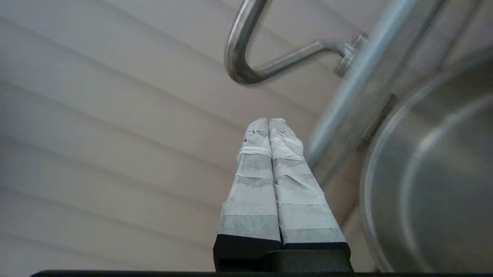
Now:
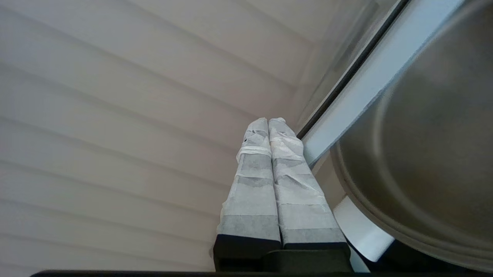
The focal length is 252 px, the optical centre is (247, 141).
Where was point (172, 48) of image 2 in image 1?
[211, 135]
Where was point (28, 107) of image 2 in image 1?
[73, 191]
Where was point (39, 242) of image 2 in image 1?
out of view
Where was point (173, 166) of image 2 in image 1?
[203, 241]
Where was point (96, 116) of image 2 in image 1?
[135, 197]
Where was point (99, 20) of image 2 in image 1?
[149, 114]
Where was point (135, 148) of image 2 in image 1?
[169, 225]
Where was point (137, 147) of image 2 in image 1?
[171, 225]
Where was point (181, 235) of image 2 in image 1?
out of view
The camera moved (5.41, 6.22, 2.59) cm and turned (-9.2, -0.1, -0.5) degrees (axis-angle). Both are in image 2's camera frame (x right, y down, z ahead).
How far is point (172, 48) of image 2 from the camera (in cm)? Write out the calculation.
Match in image 1: (211, 135)
Lens distortion: small
Without the rotation = (211, 135) rotated by (9.2, 0.1, 0.5) degrees = (211, 94)
Shift in y = 94 - 48 = 46 px
Pixels from centre = 94 - 141 = -47 px
Depth = (focal length * move down - pixels from centre * move ahead) / shift = (252 * 6.22 - (-47) * 2.59) / 46 = (1567.44 - (-121.73)) / 46 = 1689.17 / 46 = 36.7 cm
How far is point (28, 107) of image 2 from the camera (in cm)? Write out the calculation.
Match in image 1: (73, 191)
Lens distortion: small
Without the rotation = (73, 191) rotated by (9.2, 0.1, 0.5) degrees = (77, 148)
Shift in x = 77 - 28 = 49 px
Pixels from centre = 77 - 247 = -170 px
Depth = (focal length * move right - pixels from centre * move ahead) / shift = (252 * 5.41 - (-170) * 2.59) / 49 = (1363.32 - (-440.3)) / 49 = 1803.62 / 49 = 36.8 cm
